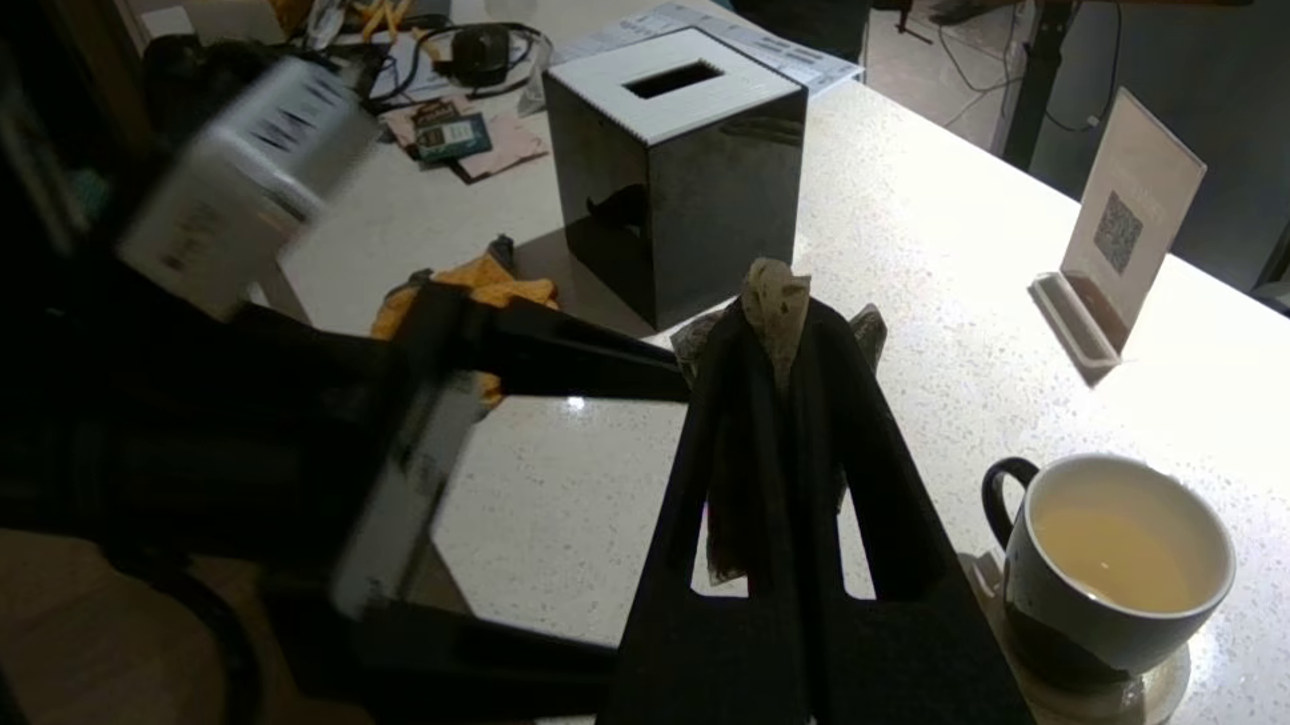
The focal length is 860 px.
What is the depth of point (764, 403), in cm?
10.7
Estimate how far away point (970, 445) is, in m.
0.550
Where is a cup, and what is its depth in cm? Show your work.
Location: (1118, 623)
Edge pixels: (1001, 584), (1232, 543)
Size in the image = sqrt((1232 - 1001)^2 + (584 - 543)^2) = 235 px
True size: about 10.4 cm
Distance from the camera = focal length * true size / size in the image = 860 * 10.4 / 235 = 38.1 cm
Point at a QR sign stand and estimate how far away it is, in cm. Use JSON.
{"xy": [1118, 236], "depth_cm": 59.3}
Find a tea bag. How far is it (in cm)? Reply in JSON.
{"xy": [776, 296], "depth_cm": 11.8}
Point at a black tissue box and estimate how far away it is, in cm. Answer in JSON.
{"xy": [678, 169], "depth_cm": 56.8}
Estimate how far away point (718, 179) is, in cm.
59.5
